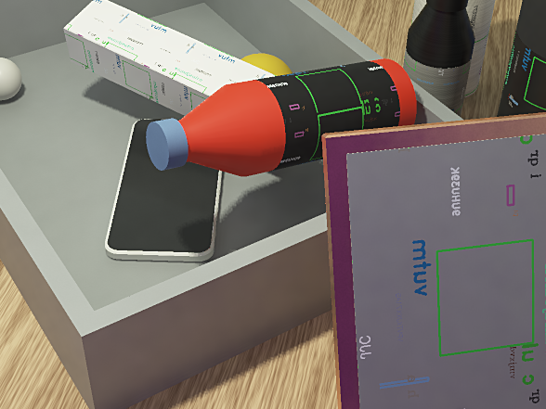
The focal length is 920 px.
In this photo, of the bottle at <283, 118> and the box at <151, 57>, the more distant one is the box.
Between the box at <151, 57> and the bottle at <283, 118>, the distance is 15.2 centimeters.
Depth-wise, of the phone at <162, 208> and point <229, 102>, the nearer is point <229, 102>.
Of point <224, 224> and point <505, 33>, the lower depth value goes to point <224, 224>.
Straight-line distance, point <321, 176> to the phone at <162, 208>: 12.4 centimeters.
Between point <526, 371> and point <87, 189>, the one closer to the camera is point <526, 371>.
Going straight from point <526, 371> to point <224, 224> covers 26.6 centimeters.
From the viewpoint of this photo, point <66, 222> is 65.1 centimeters away.
